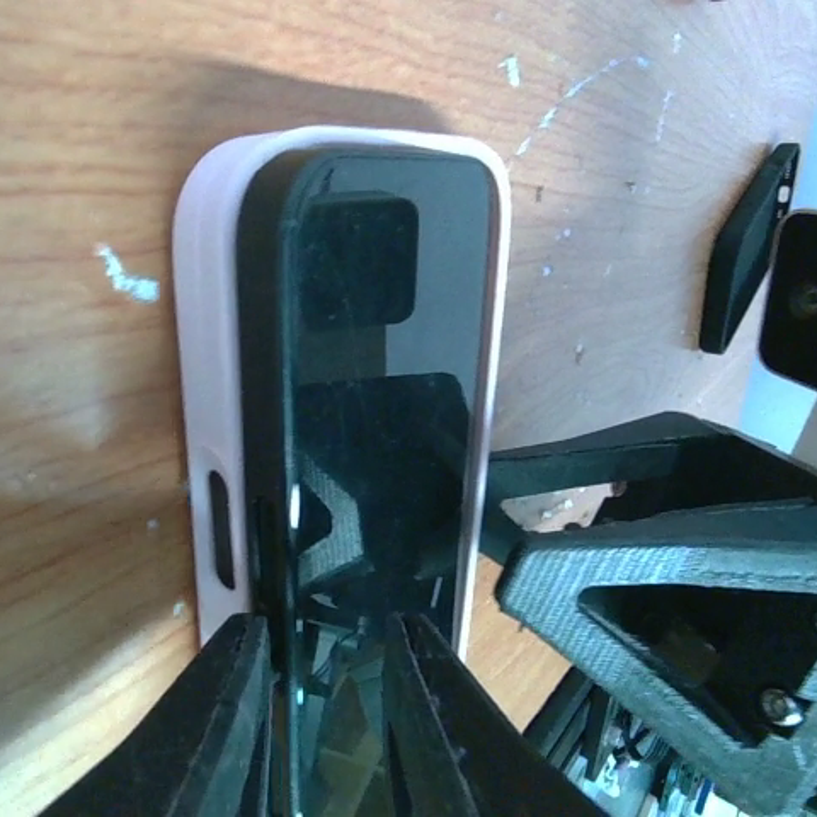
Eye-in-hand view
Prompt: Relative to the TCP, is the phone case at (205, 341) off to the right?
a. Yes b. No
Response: b

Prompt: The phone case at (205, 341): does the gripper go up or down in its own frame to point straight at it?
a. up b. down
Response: a

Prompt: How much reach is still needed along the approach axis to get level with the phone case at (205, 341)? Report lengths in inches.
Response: 0.4 in

